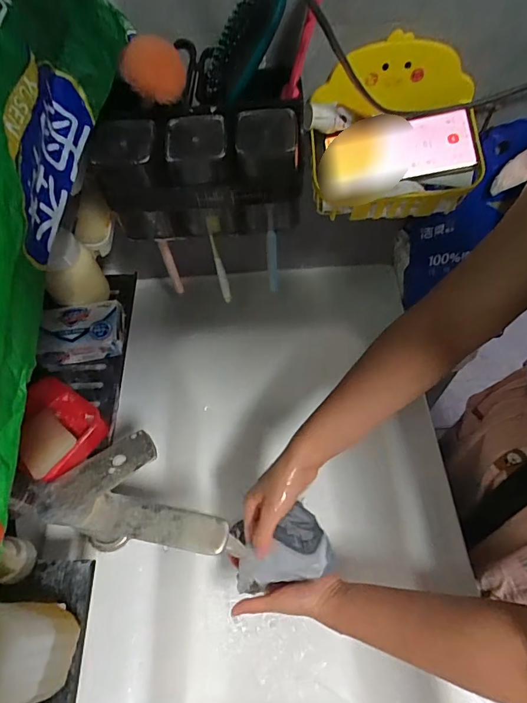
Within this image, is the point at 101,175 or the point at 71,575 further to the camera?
the point at 101,175

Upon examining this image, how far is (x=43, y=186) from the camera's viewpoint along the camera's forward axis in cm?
28.6

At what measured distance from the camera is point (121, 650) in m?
0.545

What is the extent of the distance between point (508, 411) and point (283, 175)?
0.371 m

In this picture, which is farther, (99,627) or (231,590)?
(231,590)

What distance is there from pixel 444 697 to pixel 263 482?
0.284 meters

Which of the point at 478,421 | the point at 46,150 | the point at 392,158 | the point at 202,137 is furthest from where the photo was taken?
the point at 478,421

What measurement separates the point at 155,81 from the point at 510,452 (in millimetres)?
532

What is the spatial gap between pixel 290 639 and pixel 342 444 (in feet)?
1.044

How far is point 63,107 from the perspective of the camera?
1.053ft

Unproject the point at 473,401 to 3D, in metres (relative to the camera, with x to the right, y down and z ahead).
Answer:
(0.300, 0.071, 0.617)

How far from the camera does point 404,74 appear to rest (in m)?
0.495

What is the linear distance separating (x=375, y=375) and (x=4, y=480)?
0.345 meters

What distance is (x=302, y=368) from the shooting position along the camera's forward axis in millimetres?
724

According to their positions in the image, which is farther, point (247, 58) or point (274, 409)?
point (274, 409)

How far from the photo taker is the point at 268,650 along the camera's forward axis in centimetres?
58.2

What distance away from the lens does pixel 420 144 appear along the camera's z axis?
1.630ft

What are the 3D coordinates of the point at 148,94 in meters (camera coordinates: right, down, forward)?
(-0.109, -0.244, 0.411)

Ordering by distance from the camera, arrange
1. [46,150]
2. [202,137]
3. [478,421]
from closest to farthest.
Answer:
[46,150] → [202,137] → [478,421]

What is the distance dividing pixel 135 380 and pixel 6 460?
46.1 centimetres

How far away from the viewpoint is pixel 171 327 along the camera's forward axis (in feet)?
2.280

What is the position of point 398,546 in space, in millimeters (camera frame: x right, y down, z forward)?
(189, 273, 607)

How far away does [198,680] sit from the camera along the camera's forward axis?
55.1 centimetres
